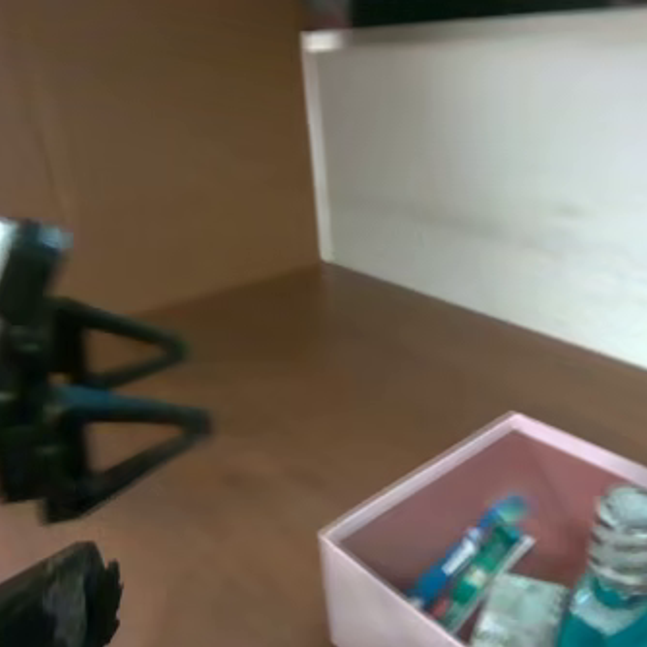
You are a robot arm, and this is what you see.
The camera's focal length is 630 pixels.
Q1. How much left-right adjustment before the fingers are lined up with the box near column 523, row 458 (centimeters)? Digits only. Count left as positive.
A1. -8.7

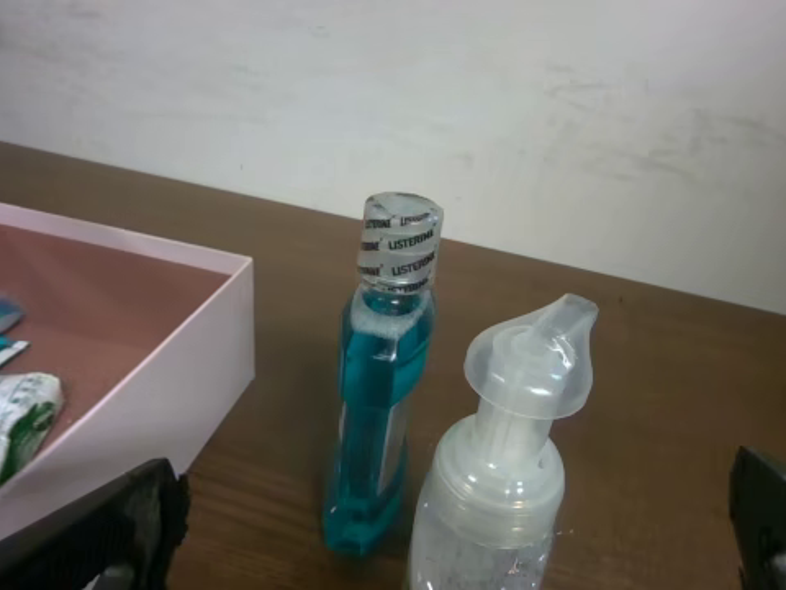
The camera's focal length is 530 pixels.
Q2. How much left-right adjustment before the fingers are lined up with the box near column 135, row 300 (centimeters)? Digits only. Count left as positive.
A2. 19.8

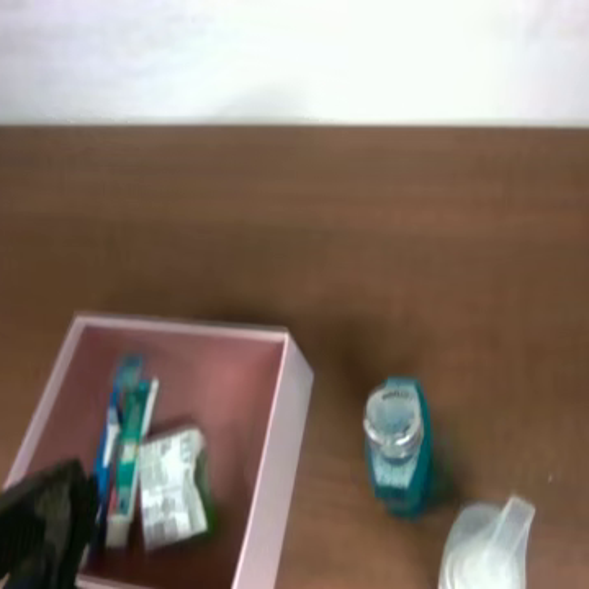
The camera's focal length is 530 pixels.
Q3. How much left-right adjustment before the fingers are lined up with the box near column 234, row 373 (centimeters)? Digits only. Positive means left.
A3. 10.6

